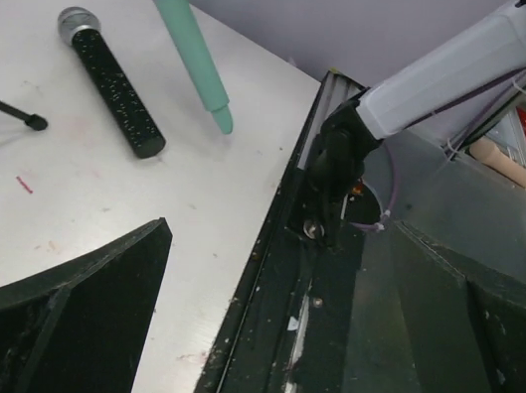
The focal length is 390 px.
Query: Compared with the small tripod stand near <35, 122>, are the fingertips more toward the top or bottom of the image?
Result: Bottom
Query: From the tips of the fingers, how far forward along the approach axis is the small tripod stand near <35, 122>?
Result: 9.2 inches
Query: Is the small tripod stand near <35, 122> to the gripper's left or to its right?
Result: Left
